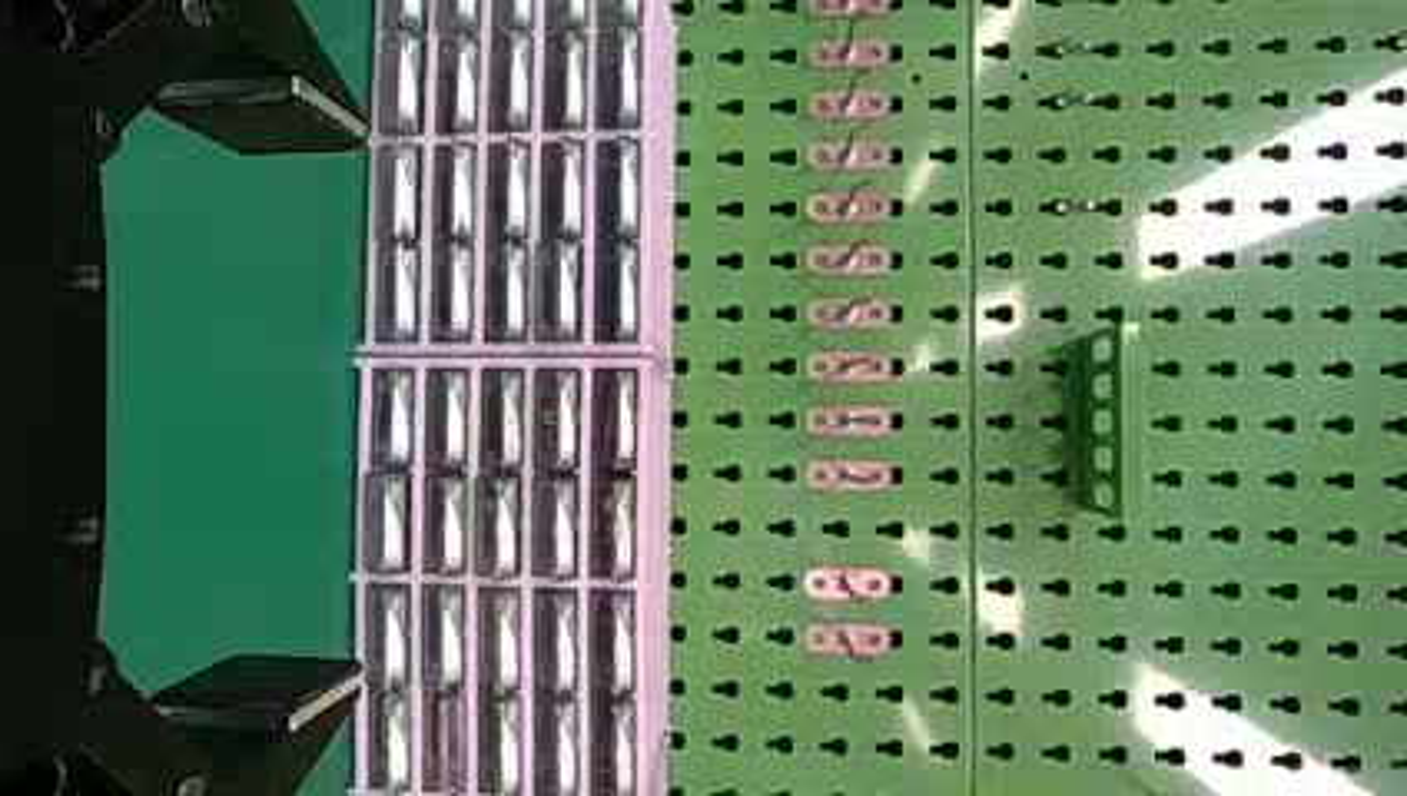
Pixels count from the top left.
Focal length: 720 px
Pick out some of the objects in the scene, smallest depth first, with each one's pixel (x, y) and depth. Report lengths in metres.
- green pegboard: [1103, 489]; 0.601 m
- pink pegboard hook: [854, 641]; 0.648 m
- pink pegboard hook: [837, 585]; 0.654 m
- pink pegboard hook: [821, 475]; 0.659 m

